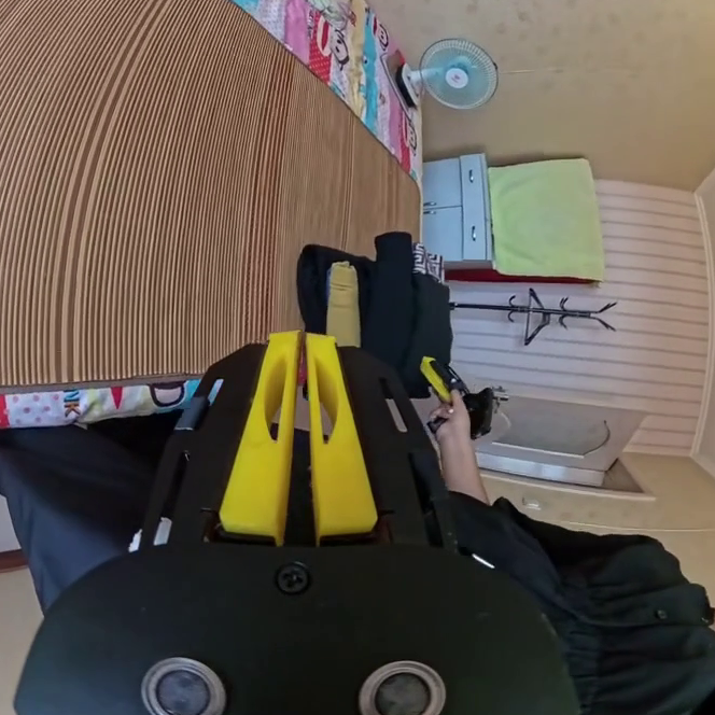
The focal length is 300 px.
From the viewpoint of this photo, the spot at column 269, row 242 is 599 millimetres away.
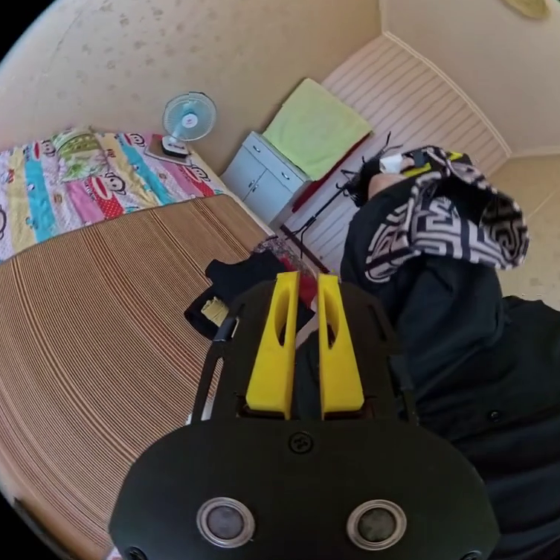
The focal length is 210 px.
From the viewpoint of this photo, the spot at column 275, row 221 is 2454 millimetres away.
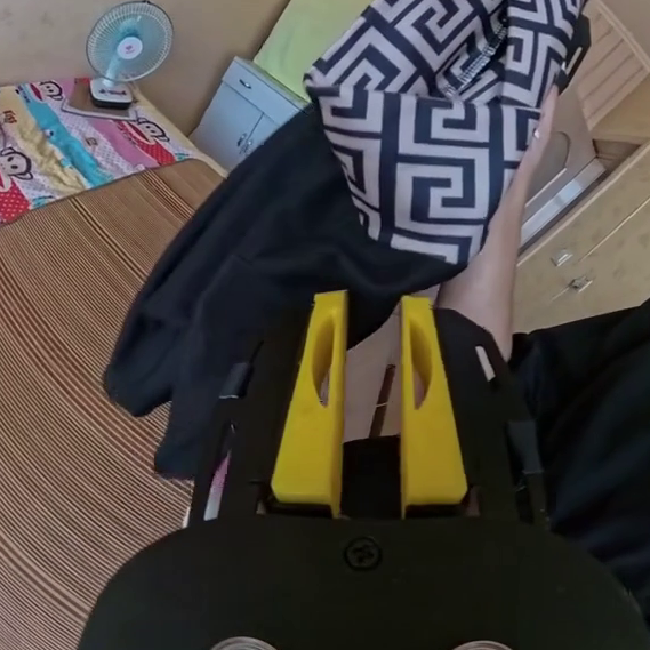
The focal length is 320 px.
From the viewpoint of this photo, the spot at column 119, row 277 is 751 millimetres away.
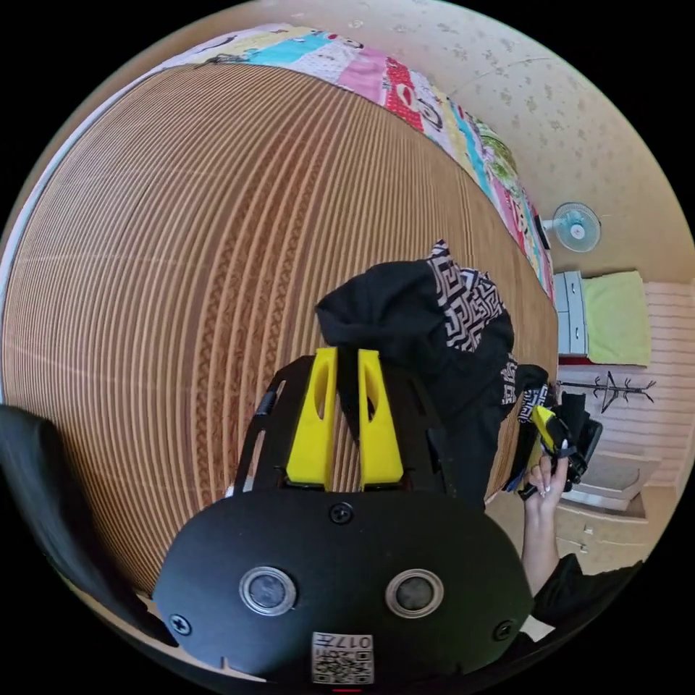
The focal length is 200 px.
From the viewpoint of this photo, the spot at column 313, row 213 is 188 millimetres away.
